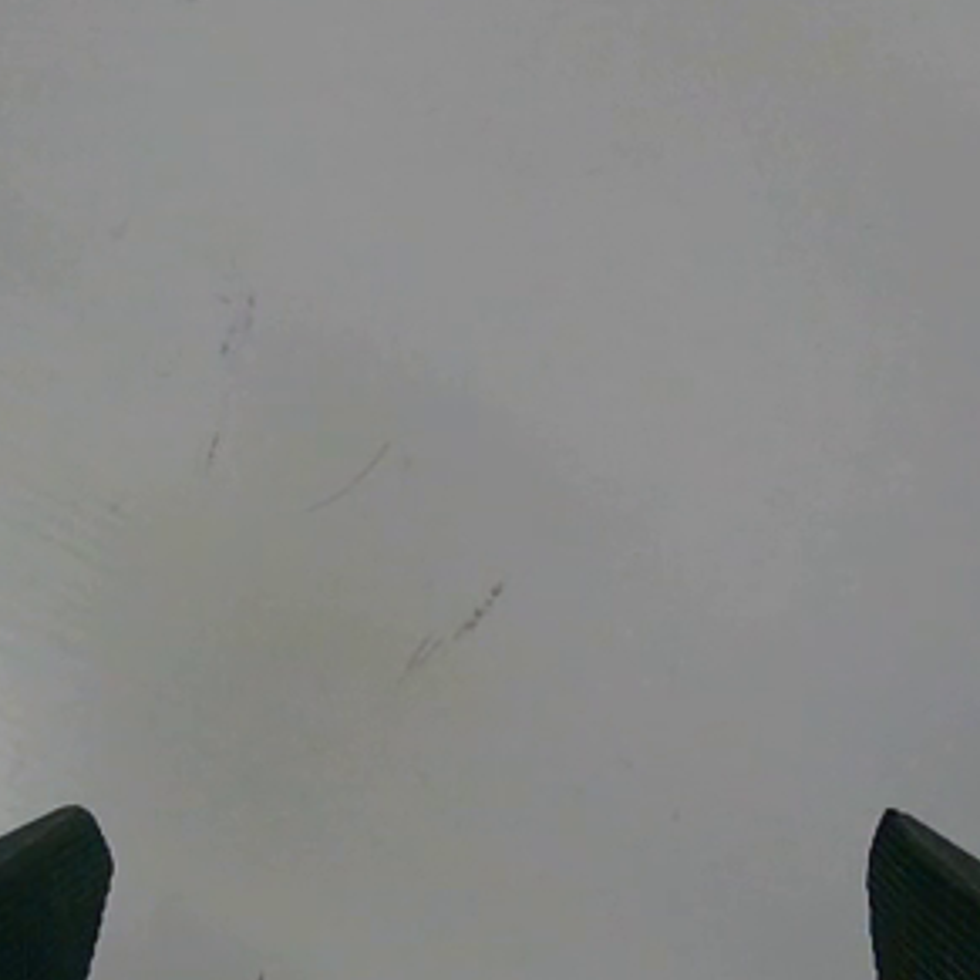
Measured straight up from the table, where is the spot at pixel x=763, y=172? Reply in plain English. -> Relative to the table, the height of the spot at pixel x=763, y=172 is 0.0 cm.
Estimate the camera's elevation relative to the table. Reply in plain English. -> The lens's height over the table is 34.5 cm.
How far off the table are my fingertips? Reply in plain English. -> To bring its tips level with the table, the hand must descend 21.1 cm.
